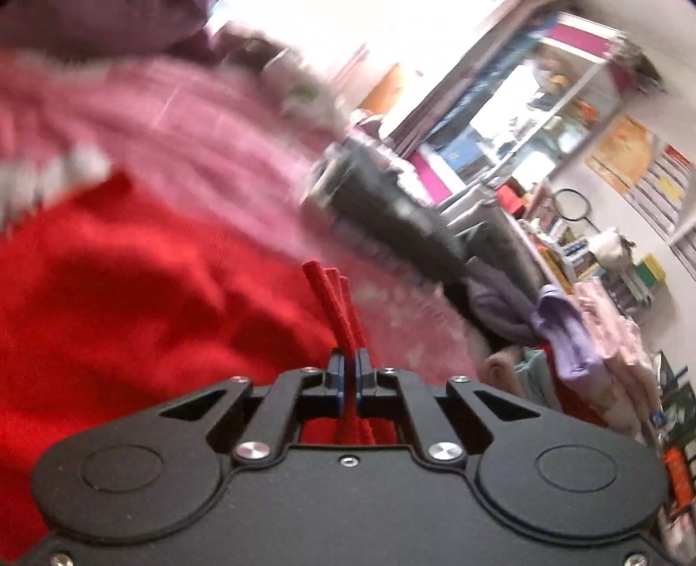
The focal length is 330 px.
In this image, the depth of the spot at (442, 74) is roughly 178.0 cm.
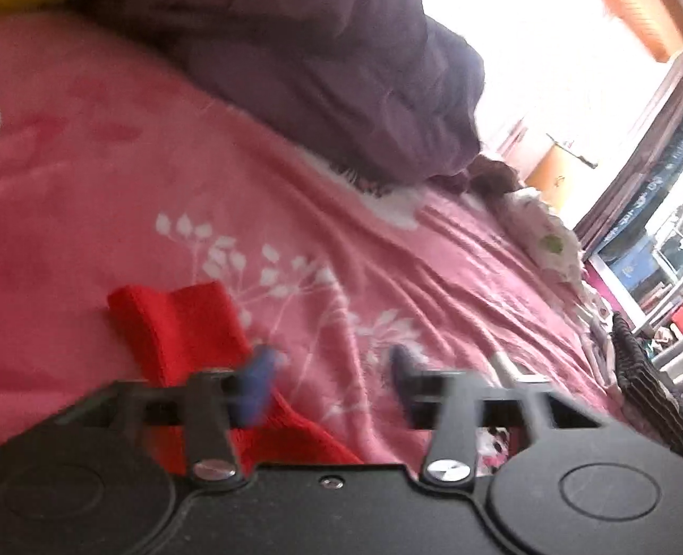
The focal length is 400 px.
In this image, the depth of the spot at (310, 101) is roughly 43.7 cm.
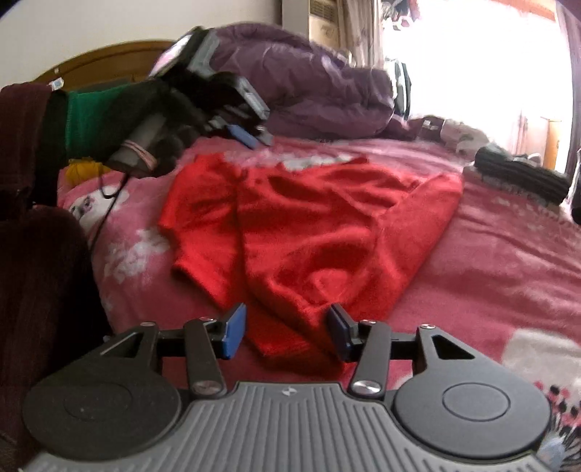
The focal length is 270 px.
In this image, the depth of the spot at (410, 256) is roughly 20.5 cm.
